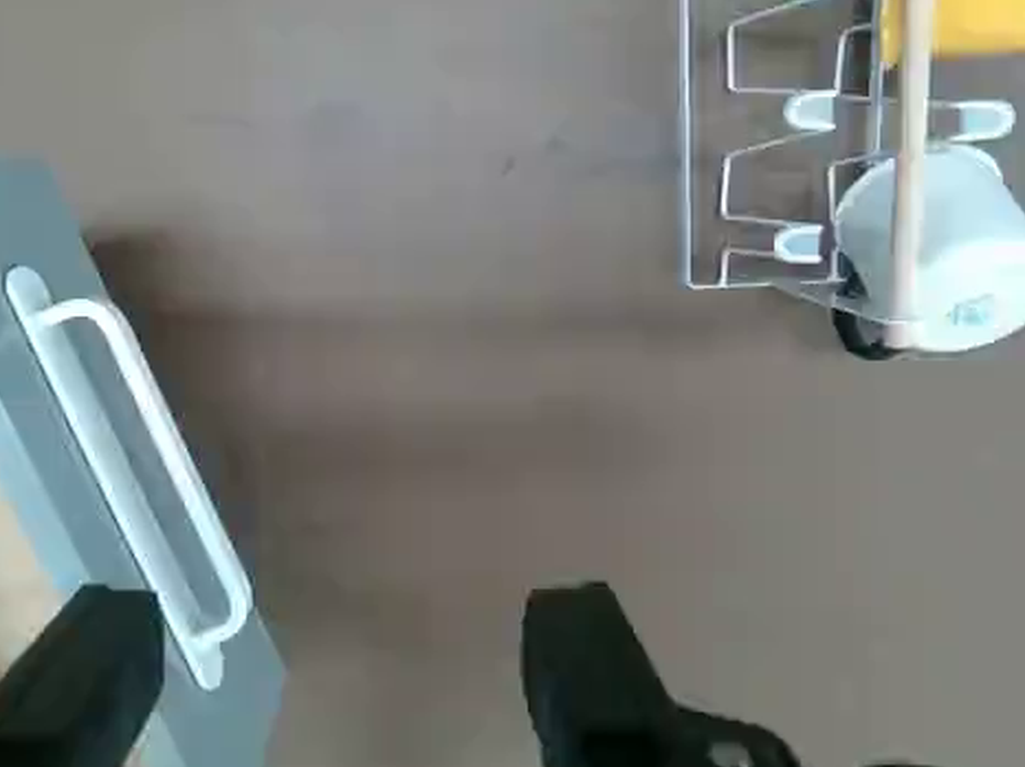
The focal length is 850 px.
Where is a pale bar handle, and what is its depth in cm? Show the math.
Pixel: (179, 445)
Endpoints: (64, 302), (228, 643)
Apparent span = √((228 − 64)² + (643 − 302)²) = 378 px
Physical span ≈ 16.7 cm
Depth = focal length × physical span / apparent span = 850 × 16.7 / 378 = 37.6 cm
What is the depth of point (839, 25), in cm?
57.1
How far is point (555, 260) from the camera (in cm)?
60.6
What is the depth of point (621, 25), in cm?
57.4
